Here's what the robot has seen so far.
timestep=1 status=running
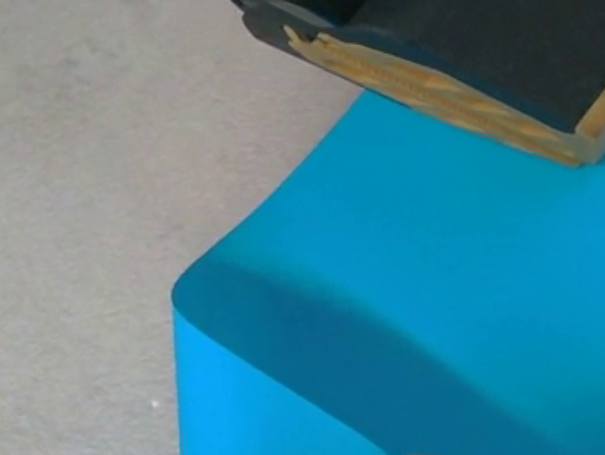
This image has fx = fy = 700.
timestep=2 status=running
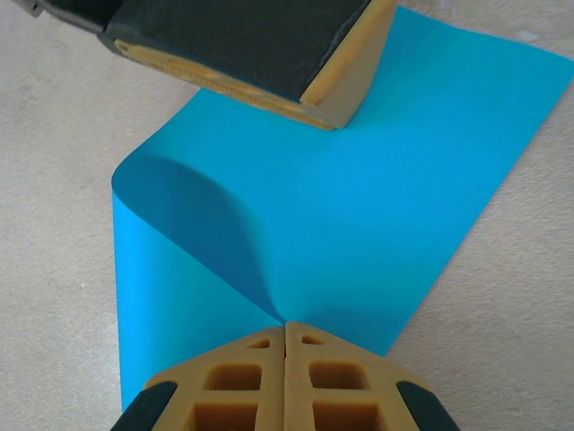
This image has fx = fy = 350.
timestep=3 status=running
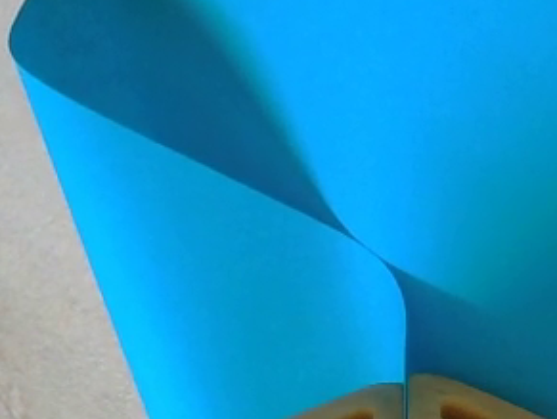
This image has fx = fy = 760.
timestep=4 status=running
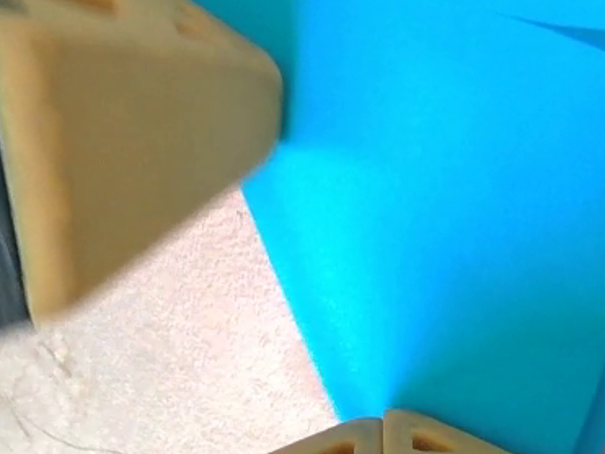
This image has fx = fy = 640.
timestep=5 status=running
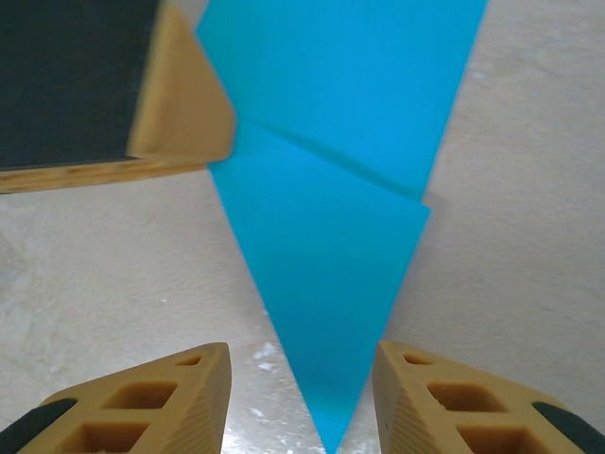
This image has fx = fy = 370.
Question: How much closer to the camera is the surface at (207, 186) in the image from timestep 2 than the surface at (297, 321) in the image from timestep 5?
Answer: 2.5 cm.

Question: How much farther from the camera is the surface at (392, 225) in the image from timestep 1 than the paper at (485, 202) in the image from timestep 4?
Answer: 6.8 cm.

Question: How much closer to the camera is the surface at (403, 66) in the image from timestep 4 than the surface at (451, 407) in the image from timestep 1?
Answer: 4.6 cm.

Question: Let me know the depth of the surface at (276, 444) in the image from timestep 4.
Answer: 11.5 cm.

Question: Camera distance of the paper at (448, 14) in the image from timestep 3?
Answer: 8.0 cm.

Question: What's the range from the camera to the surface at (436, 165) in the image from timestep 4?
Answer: 7.7 cm.

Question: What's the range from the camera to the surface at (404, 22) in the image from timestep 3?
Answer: 8.4 cm.

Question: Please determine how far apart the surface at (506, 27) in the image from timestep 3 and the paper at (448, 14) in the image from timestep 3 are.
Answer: 0.7 cm.

